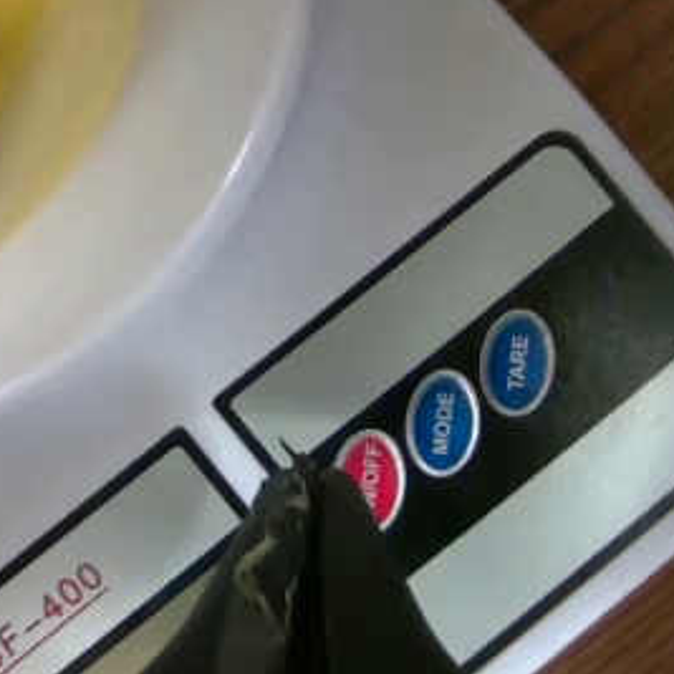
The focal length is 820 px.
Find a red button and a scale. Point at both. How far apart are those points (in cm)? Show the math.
Red button: at (372, 463), depth ≈ 12.3 cm
Scale: at (422, 296), depth ≈ 12.5 cm
Offset in the image plane ≈ 2.6 cm
Depth offset = 12.5 - 12.3 = 0.2 cm
Total distance = sqrt(offset in the image plane^2 + depth offset^2) = sqrt(2.6^2 + 0.2^2) = 2.6 cm
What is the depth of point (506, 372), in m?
0.12
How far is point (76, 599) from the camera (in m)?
0.12
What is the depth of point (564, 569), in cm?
12.3
